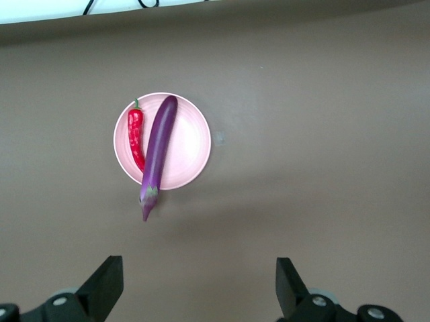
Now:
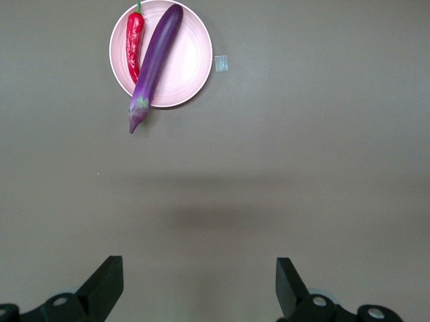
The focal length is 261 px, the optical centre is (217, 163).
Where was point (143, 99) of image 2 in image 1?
[152, 188]
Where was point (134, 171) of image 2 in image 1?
[151, 251]
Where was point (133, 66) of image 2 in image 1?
[138, 156]
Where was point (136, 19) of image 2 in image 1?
[135, 114]
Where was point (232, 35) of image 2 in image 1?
[225, 112]
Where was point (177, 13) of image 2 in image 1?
[172, 104]
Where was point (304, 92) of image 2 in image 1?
[301, 151]
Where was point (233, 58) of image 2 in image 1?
[229, 132]
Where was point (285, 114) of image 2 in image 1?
[287, 175]
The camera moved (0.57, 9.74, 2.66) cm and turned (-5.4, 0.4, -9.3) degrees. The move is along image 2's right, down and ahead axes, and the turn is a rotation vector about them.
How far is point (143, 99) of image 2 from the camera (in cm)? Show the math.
Same point in image 1: (152, 188)
Lens distortion: small
Without the rotation = (152, 188) rotated by (5.4, -0.4, 9.3) degrees = (149, 153)
Parallax in y = 153 - 99 = 54 px
Pixels from centre = 153 - 163 = -10 px
Depth = (focal length * move down - pixels from centre * move ahead) / parallax = (261 * 9.74 - (-10) * 2.66) / 54 = (2542.14 - (-26.6)) / 54 = 2568.74 / 54 = 47.6 cm
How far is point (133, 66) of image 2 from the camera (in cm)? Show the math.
Same point in image 1: (138, 156)
Lens distortion: small
Without the rotation = (138, 156) rotated by (5.4, -0.4, 9.3) degrees = (139, 118)
Parallax in y = 118 - 66 = 52 px
Pixels from centre = 118 - 163 = -45 px
Depth = (focal length * move down - pixels from centre * move ahead) / parallax = (261 * 9.74 - (-45) * 2.66) / 52 = (2542.14 - (-119.7)) / 52 = 2661.84 / 52 = 51.2 cm
